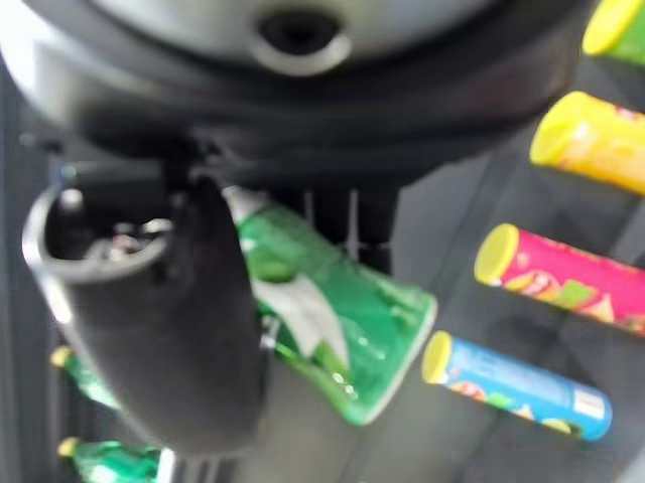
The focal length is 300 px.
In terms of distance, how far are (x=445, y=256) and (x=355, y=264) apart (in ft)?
1.283

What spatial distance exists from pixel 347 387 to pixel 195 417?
0.133 ft

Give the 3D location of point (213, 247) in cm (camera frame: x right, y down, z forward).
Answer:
(-2.2, -0.1, 6.1)

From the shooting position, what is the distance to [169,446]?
0.246ft

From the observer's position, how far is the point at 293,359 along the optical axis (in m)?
0.087

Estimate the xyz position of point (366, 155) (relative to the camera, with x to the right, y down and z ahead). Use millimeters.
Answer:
(9, -20, 62)

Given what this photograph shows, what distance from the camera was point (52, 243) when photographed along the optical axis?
0.053m

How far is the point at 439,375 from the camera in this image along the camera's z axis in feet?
0.967

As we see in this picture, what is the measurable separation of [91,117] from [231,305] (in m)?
0.041

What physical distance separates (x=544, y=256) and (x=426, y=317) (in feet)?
0.712

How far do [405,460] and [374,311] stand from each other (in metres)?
0.581

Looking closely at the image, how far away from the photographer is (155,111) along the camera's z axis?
0.048 meters

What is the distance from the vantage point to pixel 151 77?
4.5cm

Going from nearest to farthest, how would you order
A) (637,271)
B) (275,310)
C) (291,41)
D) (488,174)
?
(291,41)
(275,310)
(637,271)
(488,174)

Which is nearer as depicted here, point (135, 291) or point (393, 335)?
point (135, 291)

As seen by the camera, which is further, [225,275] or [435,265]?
[435,265]

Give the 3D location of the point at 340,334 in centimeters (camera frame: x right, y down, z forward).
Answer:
(0.5, 2.4, 8.9)

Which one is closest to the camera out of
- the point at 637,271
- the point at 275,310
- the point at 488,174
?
the point at 275,310

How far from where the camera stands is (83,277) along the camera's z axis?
0.156 ft

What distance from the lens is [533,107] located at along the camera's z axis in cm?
5.6

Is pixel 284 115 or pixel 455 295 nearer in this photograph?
pixel 284 115

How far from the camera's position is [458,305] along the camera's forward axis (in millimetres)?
458

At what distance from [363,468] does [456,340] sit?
43.1cm
